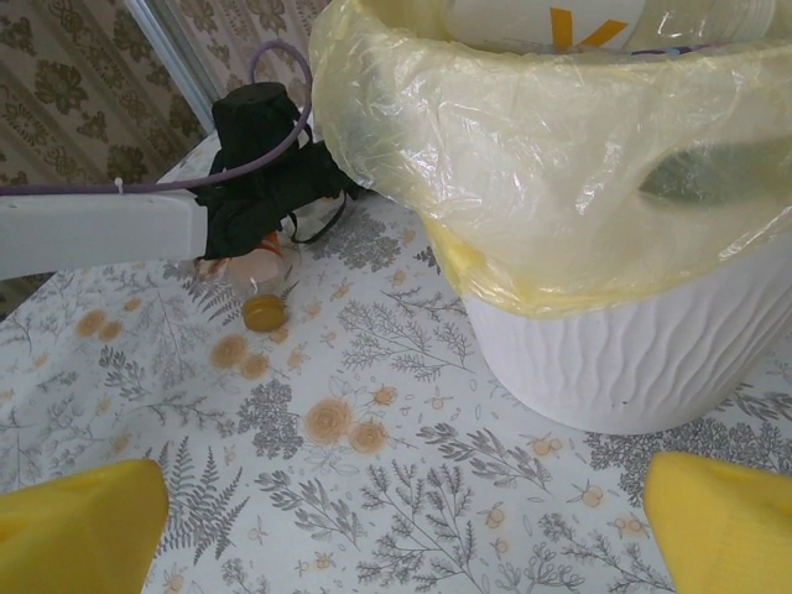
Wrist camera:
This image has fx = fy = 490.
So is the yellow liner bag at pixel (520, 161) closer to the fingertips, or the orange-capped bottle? yellow liner bag
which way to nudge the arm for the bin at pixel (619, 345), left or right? right
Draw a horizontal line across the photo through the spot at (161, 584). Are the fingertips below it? no
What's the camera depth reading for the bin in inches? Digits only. 9.7
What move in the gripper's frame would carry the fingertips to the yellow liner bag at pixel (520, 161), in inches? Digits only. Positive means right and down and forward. (1.4, -1.8, 3.2)
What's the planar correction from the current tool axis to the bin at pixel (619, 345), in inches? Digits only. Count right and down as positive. (4.4, 2.2)
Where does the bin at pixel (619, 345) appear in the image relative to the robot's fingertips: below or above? above
